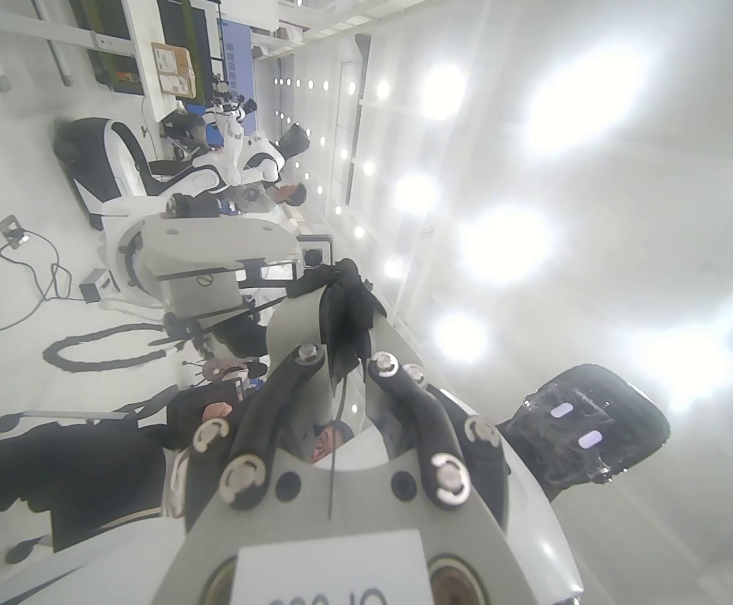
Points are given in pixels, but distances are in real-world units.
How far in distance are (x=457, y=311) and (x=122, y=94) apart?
4858mm

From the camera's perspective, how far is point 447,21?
386.1cm

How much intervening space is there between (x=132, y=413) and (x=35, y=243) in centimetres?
109.9

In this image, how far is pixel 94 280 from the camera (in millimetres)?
1616

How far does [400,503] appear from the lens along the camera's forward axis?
0.198 ft

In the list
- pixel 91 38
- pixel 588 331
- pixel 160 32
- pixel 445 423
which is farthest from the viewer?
pixel 588 331

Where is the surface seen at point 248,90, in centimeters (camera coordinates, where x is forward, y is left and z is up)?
(559.5, 260.7, 465.0)

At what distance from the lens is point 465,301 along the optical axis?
4.350 metres

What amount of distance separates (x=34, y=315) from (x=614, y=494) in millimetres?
4959

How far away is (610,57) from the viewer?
8.555ft

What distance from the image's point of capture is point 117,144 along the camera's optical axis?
1543 mm

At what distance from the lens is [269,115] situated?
277.45 inches

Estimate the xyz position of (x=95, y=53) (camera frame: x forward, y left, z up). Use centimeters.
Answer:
(187.6, 207.0, 190.1)

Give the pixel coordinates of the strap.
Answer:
[332,459]

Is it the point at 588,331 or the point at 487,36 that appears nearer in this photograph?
the point at 588,331

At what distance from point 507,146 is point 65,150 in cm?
422.6

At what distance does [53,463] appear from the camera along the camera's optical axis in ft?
2.066

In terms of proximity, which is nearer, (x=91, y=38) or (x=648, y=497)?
(x=91, y=38)
